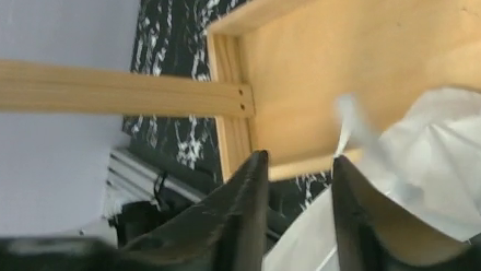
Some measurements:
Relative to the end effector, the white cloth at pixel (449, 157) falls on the right.
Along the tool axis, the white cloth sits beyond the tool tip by 123 millimeters.
